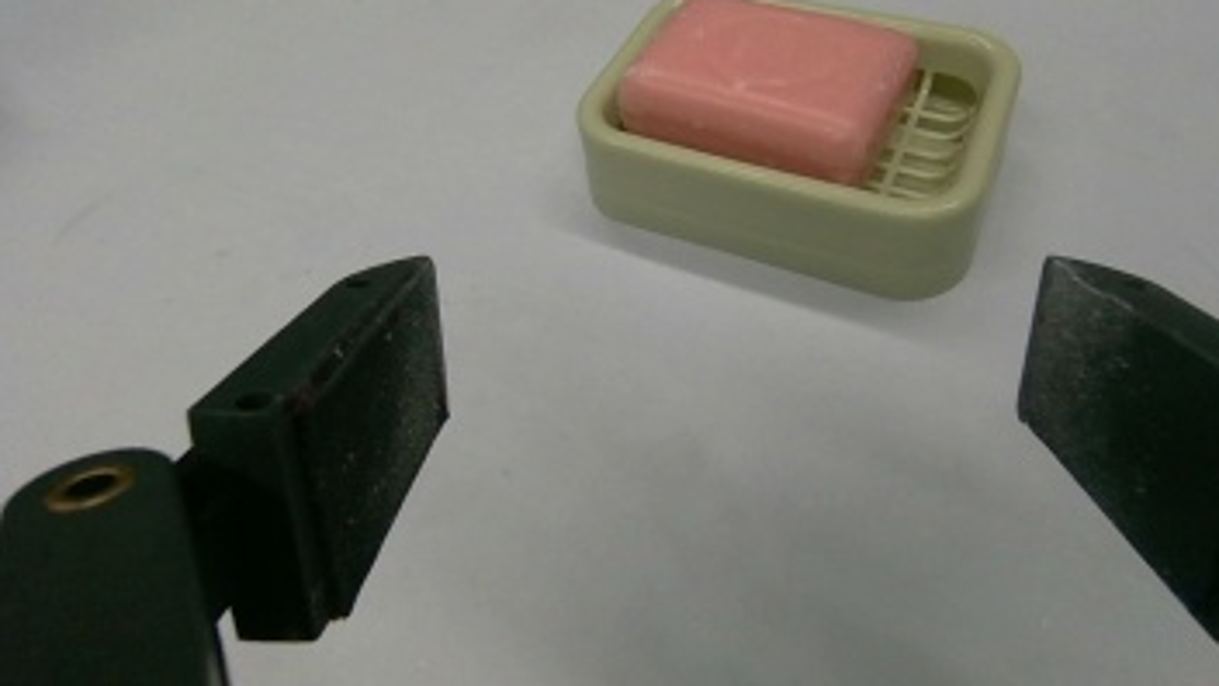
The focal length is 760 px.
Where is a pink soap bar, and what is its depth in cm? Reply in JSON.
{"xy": [760, 84], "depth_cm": 21.1}
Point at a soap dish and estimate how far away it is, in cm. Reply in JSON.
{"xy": [877, 237], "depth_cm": 19.9}
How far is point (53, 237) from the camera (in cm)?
27.5
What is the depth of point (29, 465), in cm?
21.4
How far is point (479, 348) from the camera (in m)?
0.221
